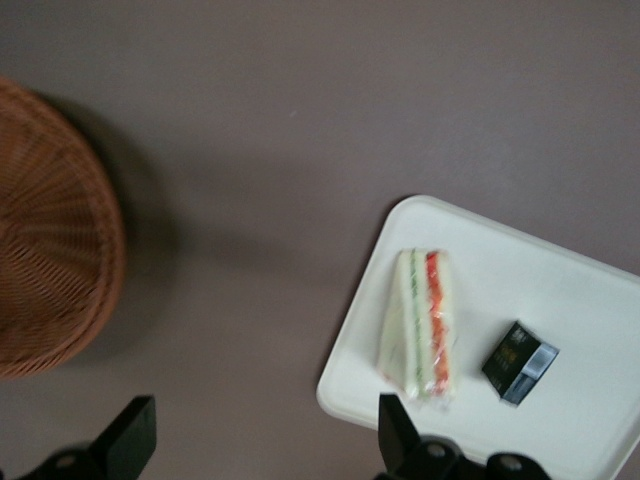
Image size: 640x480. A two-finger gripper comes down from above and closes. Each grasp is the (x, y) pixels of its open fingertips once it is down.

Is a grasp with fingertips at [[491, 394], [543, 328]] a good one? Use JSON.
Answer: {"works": true}

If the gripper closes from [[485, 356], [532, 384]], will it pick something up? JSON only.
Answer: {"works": true}

